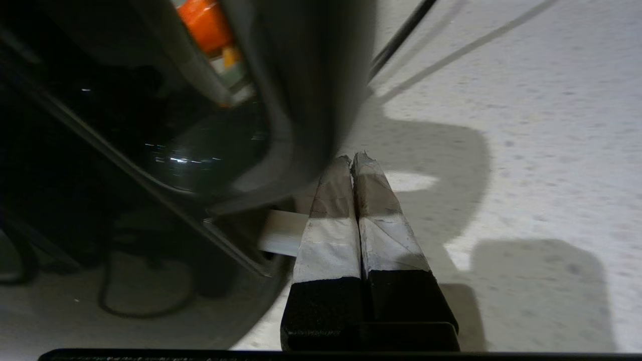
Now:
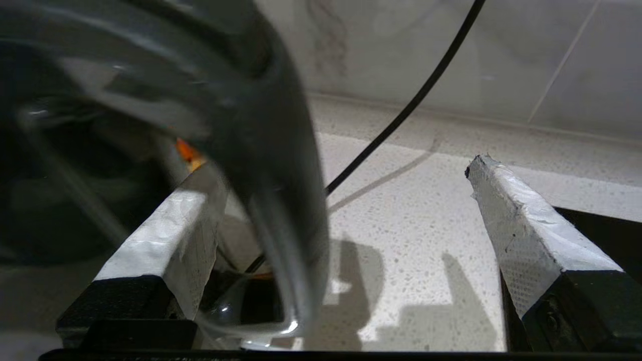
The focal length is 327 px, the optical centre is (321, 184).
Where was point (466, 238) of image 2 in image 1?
[637, 104]
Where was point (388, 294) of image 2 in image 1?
[498, 190]
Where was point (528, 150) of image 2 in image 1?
out of view
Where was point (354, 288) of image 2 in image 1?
[442, 184]
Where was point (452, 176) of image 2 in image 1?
[602, 21]
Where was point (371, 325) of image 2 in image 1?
[471, 235]
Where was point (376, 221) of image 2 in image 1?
[472, 94]
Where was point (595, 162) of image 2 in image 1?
out of view
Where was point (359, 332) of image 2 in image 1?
[451, 243]
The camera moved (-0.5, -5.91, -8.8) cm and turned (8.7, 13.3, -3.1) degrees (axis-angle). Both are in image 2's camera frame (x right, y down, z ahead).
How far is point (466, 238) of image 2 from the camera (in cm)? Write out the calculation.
In image 1: (637, 104)
Lens distortion: small
Corrected for the turn = (637, 104) rotated by (-8.7, -13.3, 3.1) degrees = (513, 176)
Parallax in y = 176 - 238 = -62 px
Pixels from centre = 176 - 184 = -8 px
Depth = (focal length * move down - pixels from centre * move ahead) / parallax = (327 * (-5.91) - (-8) * (-8.8)) / (-62) = (-1932.57 - 70.4) / (-62) = -2002.97 / (-62) = 32.3 cm
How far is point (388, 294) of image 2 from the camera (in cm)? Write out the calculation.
In image 1: (498, 190)
Lens distortion: small
Corrected for the turn = (498, 190) rotated by (-8.7, -13.3, 3.1) degrees = (409, 245)
Parallax in y = 245 - 294 = -49 px
Pixels from centre = 245 - 184 = 61 px
Depth = (focal length * move down - pixels from centre * move ahead) / parallax = (327 * (-5.91) - 61 * (-8.8)) / (-49) = (-1932.57 - (-536.8)) / (-49) = -1395.77 / (-49) = 28.5 cm
